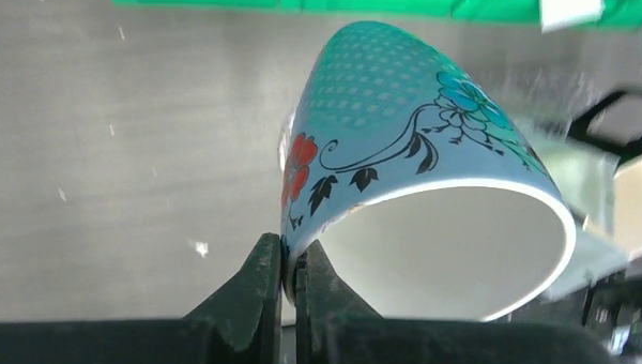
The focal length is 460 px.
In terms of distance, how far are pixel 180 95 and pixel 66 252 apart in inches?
6.73

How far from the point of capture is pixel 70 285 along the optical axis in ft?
1.298

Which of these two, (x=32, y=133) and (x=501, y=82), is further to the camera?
(x=501, y=82)

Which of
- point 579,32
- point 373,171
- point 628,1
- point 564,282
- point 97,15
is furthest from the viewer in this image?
point 579,32

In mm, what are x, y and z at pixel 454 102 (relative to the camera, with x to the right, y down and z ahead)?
(37, -22, 131)

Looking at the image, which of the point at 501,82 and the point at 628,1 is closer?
the point at 628,1

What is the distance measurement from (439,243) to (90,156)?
29.2 cm

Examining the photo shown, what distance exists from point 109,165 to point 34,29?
11.0cm

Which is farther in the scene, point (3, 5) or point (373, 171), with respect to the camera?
point (3, 5)

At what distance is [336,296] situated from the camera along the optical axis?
0.091 metres

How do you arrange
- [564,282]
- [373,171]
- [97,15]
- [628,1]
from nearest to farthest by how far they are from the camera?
[373,171] → [564,282] → [97,15] → [628,1]

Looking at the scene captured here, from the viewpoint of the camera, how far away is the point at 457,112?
5.02 inches

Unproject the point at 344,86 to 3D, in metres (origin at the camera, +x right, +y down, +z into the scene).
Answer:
(0.007, -0.030, 0.146)

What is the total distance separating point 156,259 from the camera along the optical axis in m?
0.403

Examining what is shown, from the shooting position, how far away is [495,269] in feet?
0.507

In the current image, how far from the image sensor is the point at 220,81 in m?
0.349

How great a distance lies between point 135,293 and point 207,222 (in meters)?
0.100

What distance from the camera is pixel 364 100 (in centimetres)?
13.6

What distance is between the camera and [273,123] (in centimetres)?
37.3

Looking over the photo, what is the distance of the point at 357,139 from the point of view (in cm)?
12.7

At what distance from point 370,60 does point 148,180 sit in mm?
274

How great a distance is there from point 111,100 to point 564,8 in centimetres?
32.9

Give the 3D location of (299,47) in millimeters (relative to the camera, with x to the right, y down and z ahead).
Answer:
(-17, -102, 351)
